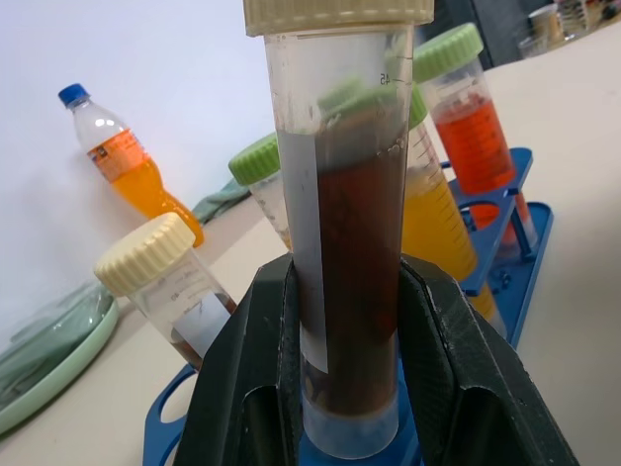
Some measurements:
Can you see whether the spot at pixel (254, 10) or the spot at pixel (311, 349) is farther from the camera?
The spot at pixel (311, 349) is deeper.
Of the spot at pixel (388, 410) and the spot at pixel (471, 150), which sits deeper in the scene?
The spot at pixel (471, 150) is deeper.
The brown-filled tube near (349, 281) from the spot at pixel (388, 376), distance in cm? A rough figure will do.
roughly 3 centimeters
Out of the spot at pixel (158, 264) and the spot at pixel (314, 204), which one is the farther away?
The farther one is the spot at pixel (158, 264).
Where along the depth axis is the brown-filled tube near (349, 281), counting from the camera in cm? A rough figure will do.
Approximately 8 centimeters.
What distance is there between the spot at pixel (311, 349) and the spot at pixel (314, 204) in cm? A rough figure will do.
Roughly 4 centimeters in a straight line.
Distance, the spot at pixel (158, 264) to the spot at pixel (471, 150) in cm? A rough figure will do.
Estimated: 16 centimeters.
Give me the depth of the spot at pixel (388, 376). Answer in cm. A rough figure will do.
9 centimeters from the camera.
